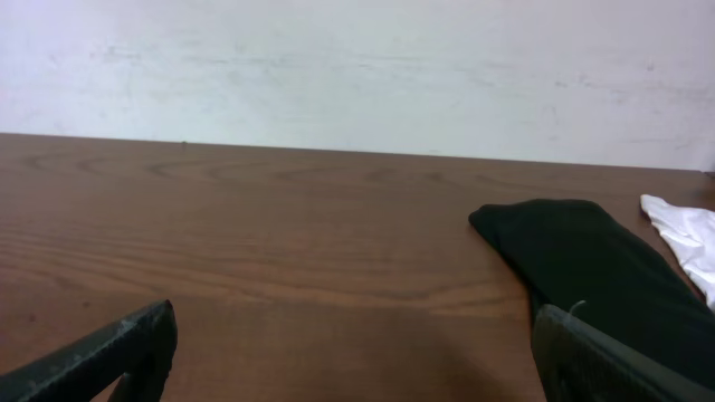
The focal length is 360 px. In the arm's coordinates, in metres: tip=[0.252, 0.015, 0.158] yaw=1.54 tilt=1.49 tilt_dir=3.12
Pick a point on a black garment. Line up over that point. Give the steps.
Black garment: at (577, 256)
Where the gripper would land: below the image
Gap right in the image ~ 0.219 m
Gap up in the image ~ 0.223 m
Image right, in the arm's axes = (cos(yaw), sin(yaw)) = (cos(1.54), sin(1.54)) = (0.031, 1.000)
Image up, in the arm's axes = (-sin(yaw), cos(yaw)) = (-1.000, 0.031)
Move = gap right * image right + gap up * image up = 0.219 * (0.031, 1.000) + 0.223 * (-1.000, 0.031) = (-0.216, 0.226) m
New position = tip + move = (0.252, 0.015) + (-0.216, 0.226) = (0.036, 0.241) m
Distance to move = sqrt((-0.216)**2 + 0.226**2) = 0.313 m
Lined up before the move (within 0.02 m)? 0.313 >= 0.02, so no
